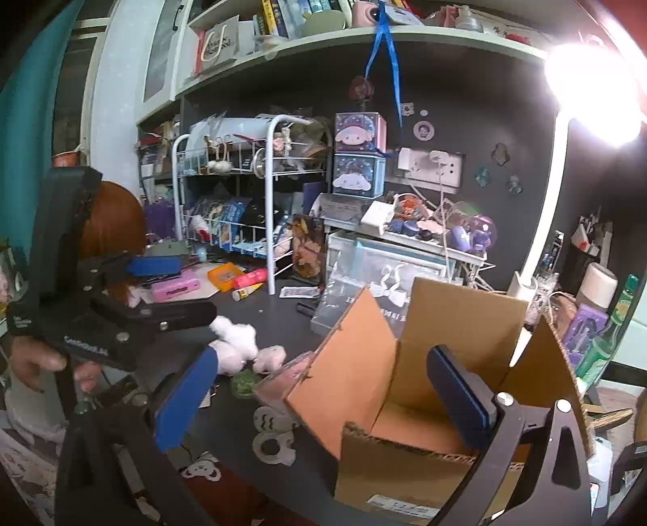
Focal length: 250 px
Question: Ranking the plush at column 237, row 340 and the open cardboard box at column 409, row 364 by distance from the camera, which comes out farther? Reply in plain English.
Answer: The plush, it's more distant.

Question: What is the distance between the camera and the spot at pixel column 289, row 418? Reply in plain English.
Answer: 25.0 centimeters or so.

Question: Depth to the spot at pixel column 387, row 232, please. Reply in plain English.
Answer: It's about 44.6 centimeters away.

